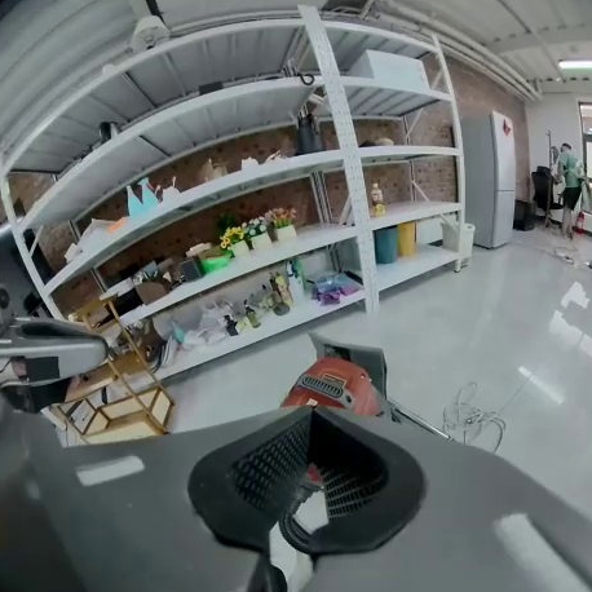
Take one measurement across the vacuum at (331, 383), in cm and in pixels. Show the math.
Real span ≈ 18.2 cm
Edge pixels: (296, 380), (374, 388)
Span in the image = √((374 - 296)² + (388 - 380)²) = 78 px
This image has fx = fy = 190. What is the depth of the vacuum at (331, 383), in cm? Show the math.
Distance from the camera = focal length × real span / span in the image = 190 × 18.2 / 78 = 44.3 cm
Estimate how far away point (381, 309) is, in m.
1.342
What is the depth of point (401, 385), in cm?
83.1
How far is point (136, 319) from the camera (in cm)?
84.7
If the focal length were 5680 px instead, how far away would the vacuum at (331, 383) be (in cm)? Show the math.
Distance from the camera = focal length × real span / span in the image = 5680 × 18.2 / 78 = 1325.3 cm
